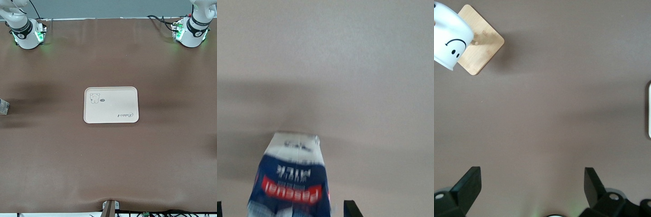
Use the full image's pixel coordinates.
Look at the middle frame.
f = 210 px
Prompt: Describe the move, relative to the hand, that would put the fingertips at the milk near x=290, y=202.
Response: right by 0.6 cm, up by 0.2 cm, back by 0.2 cm

